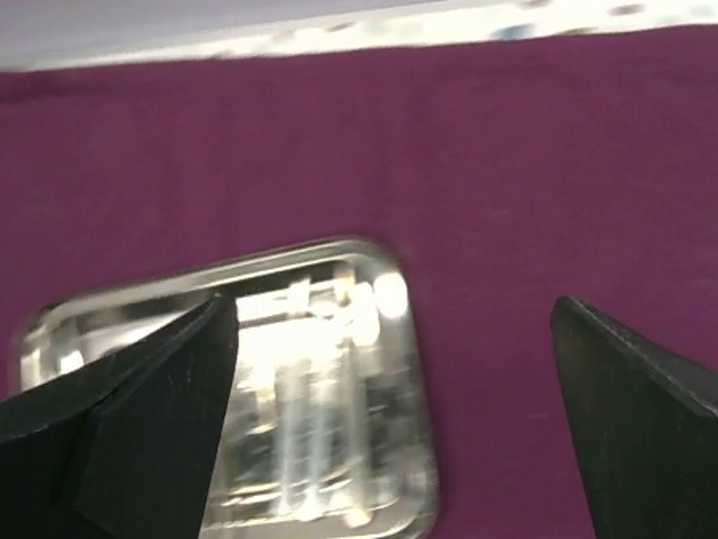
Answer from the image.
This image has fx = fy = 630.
Question: Checking: how far is the surface at 471,267 from my camera right now?
A) 126.8 centimeters
B) 64.2 centimeters
C) 32.5 centimeters
Answer: C) 32.5 centimeters

Question: Checking: how far is the surface at 154,283 from my camera right now?
A) 81.6 centimeters
B) 38.3 centimeters
Answer: B) 38.3 centimeters

Question: Checking: how far is the surface at 212,320 from my camera right now?
A) 13.0 centimeters
B) 55.9 centimeters
C) 26.9 centimeters
Answer: A) 13.0 centimeters

Question: Checking: how far is the surface at 359,530 from my camera right now?
A) 76.7 centimeters
B) 32.8 centimeters
C) 50.2 centimeters
D) 21.5 centimeters
Answer: B) 32.8 centimeters

Question: Checking: how far is the surface at 588,515 from my camera right now?
A) 116.5 centimeters
B) 15.0 centimeters
C) 29.7 centimeters
D) 58.8 centimeters
Answer: C) 29.7 centimeters

